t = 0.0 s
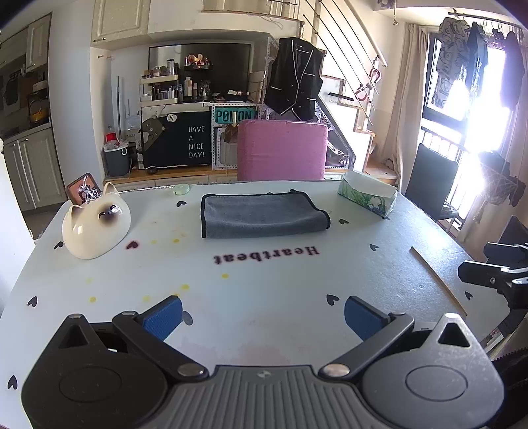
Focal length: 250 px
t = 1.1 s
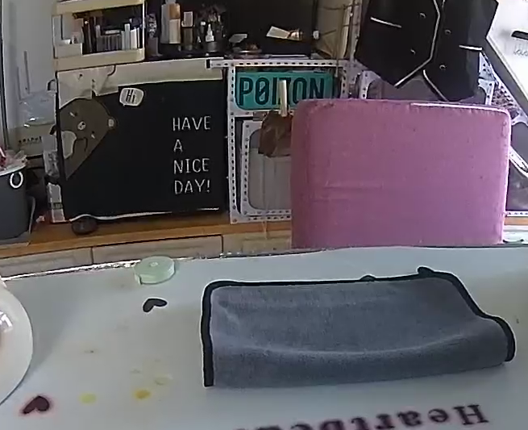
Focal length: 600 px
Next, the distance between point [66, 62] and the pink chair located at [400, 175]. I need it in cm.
About 120.6 centimetres.
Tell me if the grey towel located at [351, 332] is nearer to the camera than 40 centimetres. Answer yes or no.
No.
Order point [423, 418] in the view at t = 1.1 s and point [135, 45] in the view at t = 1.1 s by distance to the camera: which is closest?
Point [423, 418] in the view at t = 1.1 s, I think.
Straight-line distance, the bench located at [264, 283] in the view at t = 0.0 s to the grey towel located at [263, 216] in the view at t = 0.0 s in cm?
I'd say 20.5 centimetres.
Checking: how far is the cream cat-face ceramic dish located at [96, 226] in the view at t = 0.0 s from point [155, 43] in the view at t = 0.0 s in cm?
Straight line: 216.9 centimetres.
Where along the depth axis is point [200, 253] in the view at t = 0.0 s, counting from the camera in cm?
It's roughly 48.1 centimetres from the lens.
